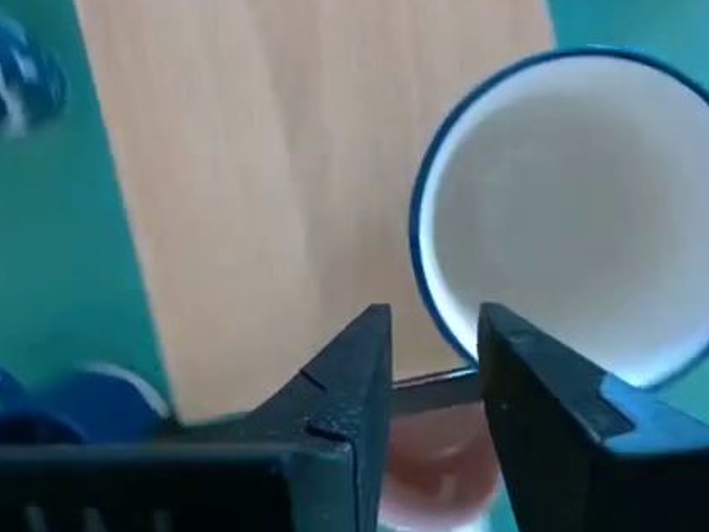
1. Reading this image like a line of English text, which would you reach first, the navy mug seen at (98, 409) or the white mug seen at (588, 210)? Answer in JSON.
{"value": "the navy mug"}
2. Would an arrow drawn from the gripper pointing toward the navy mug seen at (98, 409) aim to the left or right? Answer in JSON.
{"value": "left"}
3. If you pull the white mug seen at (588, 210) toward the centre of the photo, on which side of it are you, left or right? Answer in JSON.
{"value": "left"}
